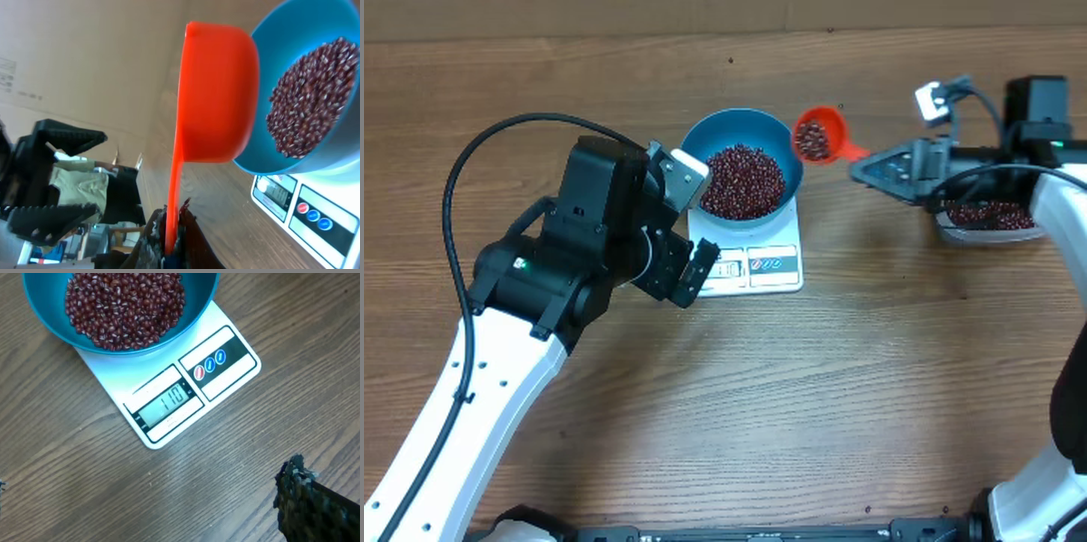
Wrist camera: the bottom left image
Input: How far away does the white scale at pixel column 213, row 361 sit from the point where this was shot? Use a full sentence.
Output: The distance from the camera to the white scale at pixel column 213, row 361 is 0.312m.
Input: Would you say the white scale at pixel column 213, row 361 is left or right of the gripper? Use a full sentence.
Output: With respect to the fingers, the white scale at pixel column 213, row 361 is located on the right.
